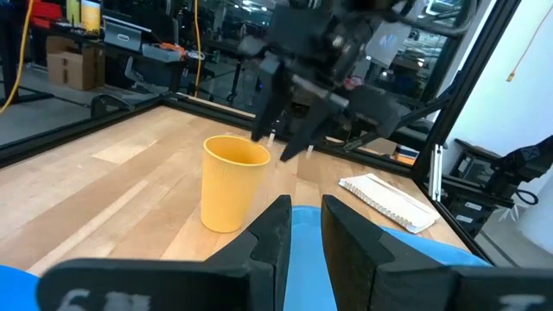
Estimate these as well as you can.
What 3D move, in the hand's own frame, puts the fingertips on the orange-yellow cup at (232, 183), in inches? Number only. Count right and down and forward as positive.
(-2.6, 3.4, 8.1)
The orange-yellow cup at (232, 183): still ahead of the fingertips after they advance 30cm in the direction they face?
No.
